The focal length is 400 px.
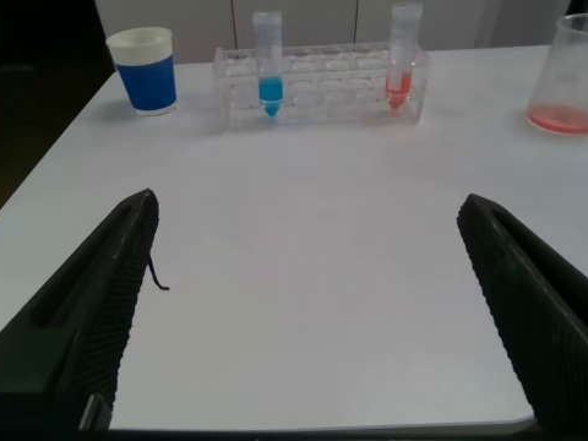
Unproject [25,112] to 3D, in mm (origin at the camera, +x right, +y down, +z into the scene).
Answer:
(-1593, -642, 2238)

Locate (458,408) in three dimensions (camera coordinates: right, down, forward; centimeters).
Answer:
(9.1, 10.4, 22.3)

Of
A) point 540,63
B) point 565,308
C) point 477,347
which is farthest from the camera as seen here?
point 540,63

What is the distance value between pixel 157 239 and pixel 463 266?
243 mm

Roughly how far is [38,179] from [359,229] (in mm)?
332

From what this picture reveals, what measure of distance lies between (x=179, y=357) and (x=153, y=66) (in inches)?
14.11

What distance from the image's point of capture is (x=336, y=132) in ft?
1.505

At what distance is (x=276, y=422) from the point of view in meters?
0.217

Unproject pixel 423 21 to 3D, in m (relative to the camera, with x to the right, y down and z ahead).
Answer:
(0.368, -0.569, 1.146)

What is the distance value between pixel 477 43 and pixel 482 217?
1183 mm

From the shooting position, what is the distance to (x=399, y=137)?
1.474ft

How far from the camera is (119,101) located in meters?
0.543

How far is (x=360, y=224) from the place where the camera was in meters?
0.340

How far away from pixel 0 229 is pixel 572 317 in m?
0.411

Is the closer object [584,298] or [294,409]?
[584,298]

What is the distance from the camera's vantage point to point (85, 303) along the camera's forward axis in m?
0.076

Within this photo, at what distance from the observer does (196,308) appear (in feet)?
0.903

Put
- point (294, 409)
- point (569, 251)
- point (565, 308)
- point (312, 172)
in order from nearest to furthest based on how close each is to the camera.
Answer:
point (565, 308) → point (294, 409) → point (569, 251) → point (312, 172)

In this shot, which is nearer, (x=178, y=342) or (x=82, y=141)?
(x=178, y=342)

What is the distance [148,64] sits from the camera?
459 mm

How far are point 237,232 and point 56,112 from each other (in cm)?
241.2

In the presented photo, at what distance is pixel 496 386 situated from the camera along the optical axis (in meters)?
0.233

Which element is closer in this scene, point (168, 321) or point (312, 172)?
point (168, 321)
